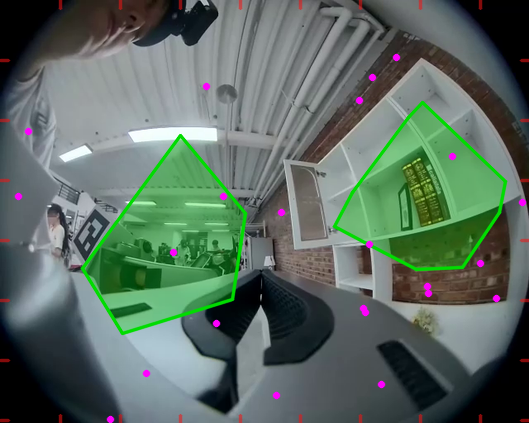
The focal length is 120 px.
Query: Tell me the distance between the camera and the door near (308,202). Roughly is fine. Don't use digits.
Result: Eighty-three centimetres
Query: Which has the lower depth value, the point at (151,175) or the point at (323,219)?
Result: The point at (323,219)
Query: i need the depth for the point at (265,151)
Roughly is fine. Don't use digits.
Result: Two hundred sixteen centimetres
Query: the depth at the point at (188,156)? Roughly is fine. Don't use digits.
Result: Two hundred three centimetres
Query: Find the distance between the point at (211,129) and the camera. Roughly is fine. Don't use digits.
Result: One hundred twenty-one centimetres
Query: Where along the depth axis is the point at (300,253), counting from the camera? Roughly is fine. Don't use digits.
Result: One hundred seventy-five centimetres
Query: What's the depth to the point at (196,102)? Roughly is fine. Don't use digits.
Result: One hundred fourteen centimetres
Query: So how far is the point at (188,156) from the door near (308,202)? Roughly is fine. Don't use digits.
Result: Two hundred thirty-two centimetres
